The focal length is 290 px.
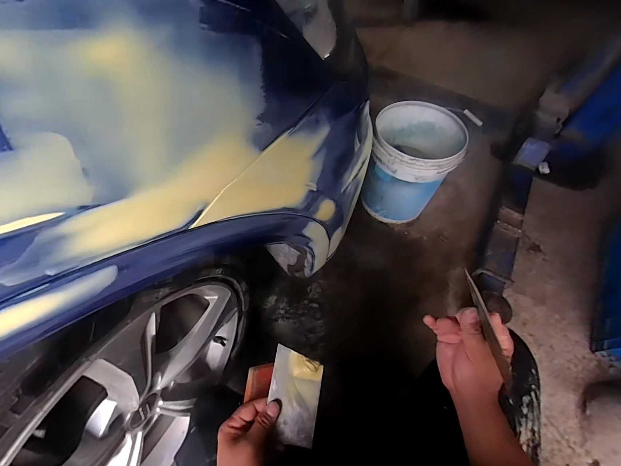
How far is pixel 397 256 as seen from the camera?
3.453 ft

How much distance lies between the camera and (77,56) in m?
0.139

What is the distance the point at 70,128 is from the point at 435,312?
3.377ft

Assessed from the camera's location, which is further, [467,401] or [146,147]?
[467,401]

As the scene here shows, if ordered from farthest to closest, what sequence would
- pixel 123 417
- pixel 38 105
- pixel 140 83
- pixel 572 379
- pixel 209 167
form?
pixel 572 379 → pixel 123 417 → pixel 209 167 → pixel 140 83 → pixel 38 105

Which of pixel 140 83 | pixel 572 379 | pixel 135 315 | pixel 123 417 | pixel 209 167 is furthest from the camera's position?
pixel 572 379

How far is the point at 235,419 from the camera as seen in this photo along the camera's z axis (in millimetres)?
403

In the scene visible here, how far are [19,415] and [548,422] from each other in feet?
3.782

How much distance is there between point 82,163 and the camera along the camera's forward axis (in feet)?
0.483

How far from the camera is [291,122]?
26.6 cm

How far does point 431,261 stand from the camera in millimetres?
1044

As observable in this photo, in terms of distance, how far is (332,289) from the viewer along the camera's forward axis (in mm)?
1028

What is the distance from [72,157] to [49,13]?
63 millimetres

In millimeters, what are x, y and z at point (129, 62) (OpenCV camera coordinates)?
(-98, -92, 155)

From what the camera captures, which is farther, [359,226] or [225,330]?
[359,226]

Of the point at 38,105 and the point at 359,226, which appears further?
the point at 359,226

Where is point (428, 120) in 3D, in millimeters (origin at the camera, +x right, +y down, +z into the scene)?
(416, -396, 1012)

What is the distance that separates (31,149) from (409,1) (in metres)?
2.479

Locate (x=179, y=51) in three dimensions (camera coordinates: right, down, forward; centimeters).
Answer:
(-7.9, -10.9, 17.3)

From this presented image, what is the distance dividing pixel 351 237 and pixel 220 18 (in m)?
0.911

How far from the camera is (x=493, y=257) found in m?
0.969

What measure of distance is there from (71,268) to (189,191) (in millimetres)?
80

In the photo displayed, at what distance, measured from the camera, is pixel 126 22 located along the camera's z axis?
151 mm
